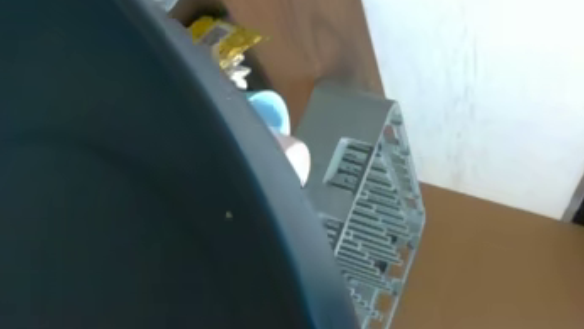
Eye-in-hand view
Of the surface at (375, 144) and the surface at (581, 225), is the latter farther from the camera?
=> yes
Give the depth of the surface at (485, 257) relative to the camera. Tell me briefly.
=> 1118 mm or so.
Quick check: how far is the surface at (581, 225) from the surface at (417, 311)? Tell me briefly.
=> Somewhere around 393 mm.
